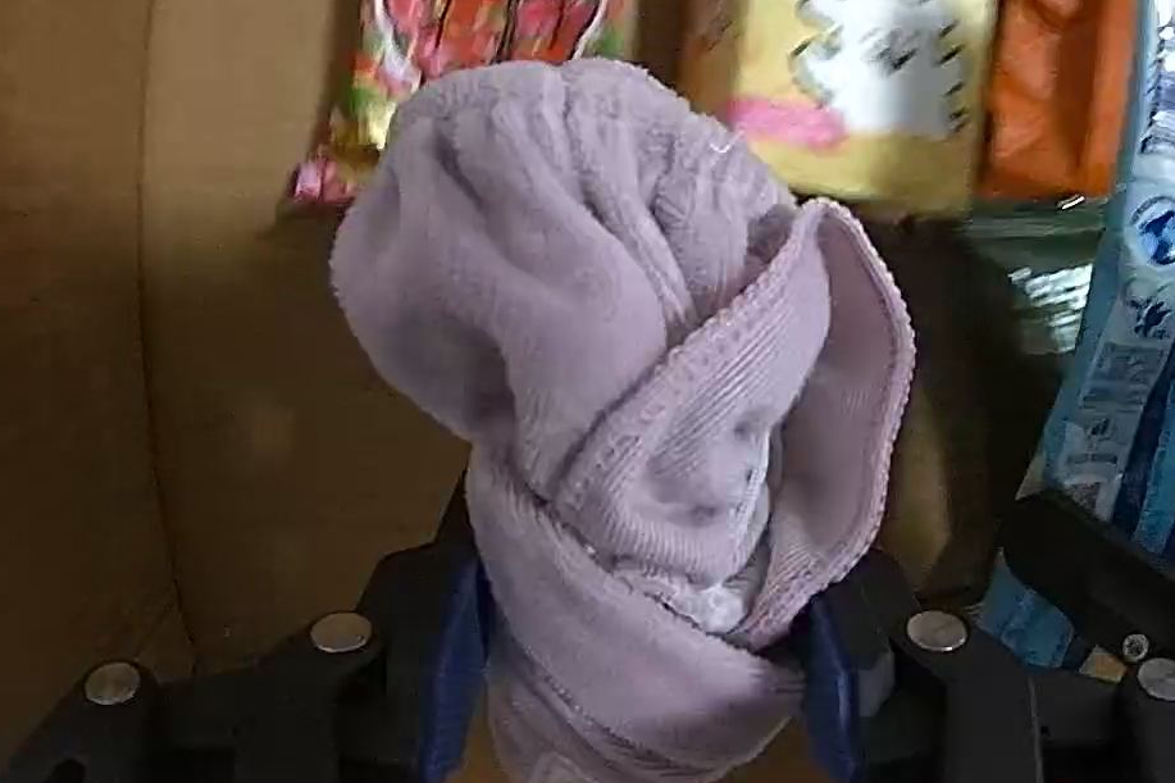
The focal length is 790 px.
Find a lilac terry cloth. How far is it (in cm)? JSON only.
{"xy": [670, 362], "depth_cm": 7.6}
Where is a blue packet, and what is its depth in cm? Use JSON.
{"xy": [1125, 431], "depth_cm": 11.1}
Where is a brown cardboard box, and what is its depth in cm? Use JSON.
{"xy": [114, 424], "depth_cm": 15.8}
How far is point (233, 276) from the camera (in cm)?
16.7
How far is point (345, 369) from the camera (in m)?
0.177
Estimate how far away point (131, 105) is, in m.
0.160
